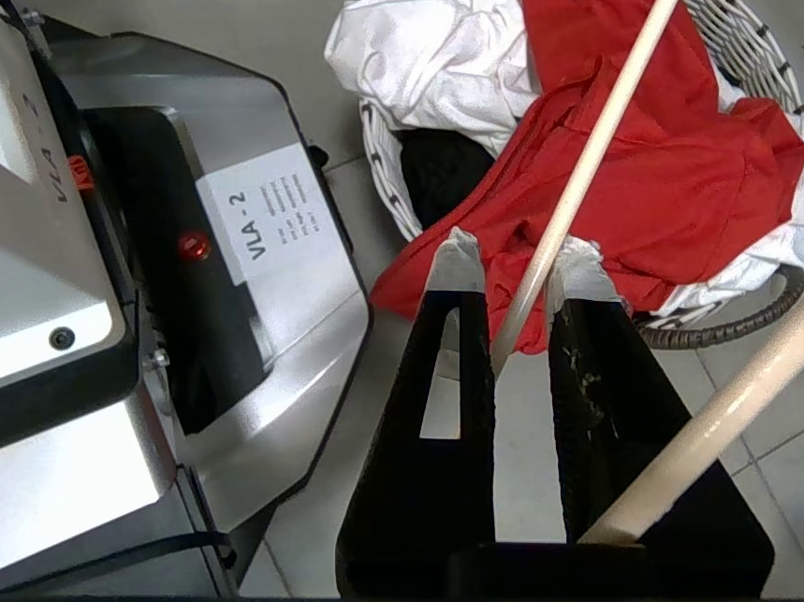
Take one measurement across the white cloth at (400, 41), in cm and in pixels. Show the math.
Physical size ≈ 15.6 cm
Opposite edges: (328, 37), (526, 48)
Apparent size = sqrt((526 - 328)^2 + (48 - 37)^2) = 198 px
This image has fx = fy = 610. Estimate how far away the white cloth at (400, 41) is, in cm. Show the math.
Depth = focal length * physical size / apparent size = 610 * 15.6 / 198 = 48.1 cm
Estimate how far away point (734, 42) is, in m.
0.54
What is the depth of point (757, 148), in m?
0.41
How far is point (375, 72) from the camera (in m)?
0.47
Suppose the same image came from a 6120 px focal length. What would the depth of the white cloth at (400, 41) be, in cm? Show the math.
Depth = focal length * physical size / apparent size = 6120 * 15.6 / 198 = 482.2 cm
